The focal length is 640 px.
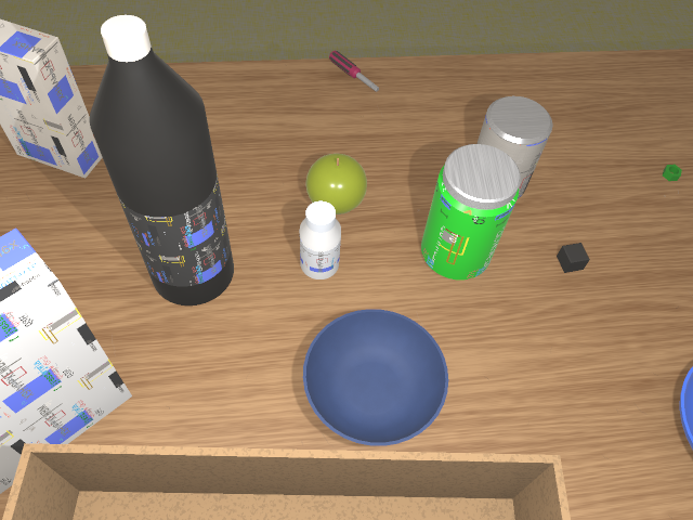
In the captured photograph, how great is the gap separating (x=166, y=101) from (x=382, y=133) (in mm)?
400

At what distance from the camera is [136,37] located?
436 millimetres

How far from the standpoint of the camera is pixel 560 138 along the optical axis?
0.839m

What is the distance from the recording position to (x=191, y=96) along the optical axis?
496mm

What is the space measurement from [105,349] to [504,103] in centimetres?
49.9

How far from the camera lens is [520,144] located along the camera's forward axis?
0.684 metres

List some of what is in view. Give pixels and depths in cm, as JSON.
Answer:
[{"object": "bottle", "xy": [161, 166], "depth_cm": 49.6}, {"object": "box", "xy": [30, 92], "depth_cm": 66.2}]

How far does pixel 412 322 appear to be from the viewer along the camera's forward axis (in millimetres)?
632

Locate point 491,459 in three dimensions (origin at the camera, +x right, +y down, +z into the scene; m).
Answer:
(0.110, 0.151, 0.481)

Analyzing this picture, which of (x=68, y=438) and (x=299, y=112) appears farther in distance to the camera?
(x=299, y=112)

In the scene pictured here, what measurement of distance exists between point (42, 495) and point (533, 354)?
0.467 metres

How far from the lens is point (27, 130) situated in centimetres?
72.4

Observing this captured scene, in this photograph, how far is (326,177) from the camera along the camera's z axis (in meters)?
0.703

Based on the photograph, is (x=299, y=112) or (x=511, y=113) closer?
(x=511, y=113)

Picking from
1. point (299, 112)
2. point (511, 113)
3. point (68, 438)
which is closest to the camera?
point (68, 438)

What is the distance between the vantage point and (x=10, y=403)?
0.491m

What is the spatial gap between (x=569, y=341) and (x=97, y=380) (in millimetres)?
467

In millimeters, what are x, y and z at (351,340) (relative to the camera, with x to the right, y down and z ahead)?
(5, 82, 646)
